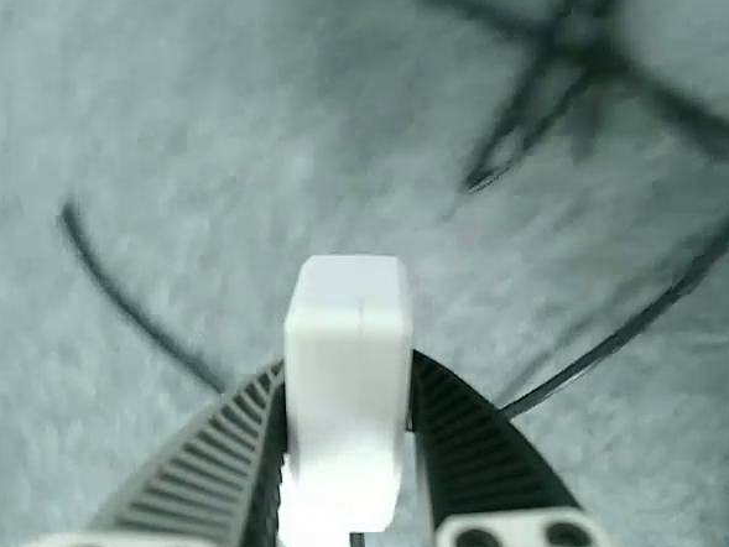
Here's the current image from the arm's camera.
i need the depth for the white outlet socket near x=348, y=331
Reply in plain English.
I'd say 99 millimeters.
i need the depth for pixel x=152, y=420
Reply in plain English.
I'd say 244 millimeters.
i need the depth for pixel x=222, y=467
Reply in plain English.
I'd say 89 millimeters.
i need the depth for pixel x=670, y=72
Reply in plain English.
I'd say 182 millimeters.
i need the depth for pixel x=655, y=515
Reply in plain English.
I'd say 226 millimeters.
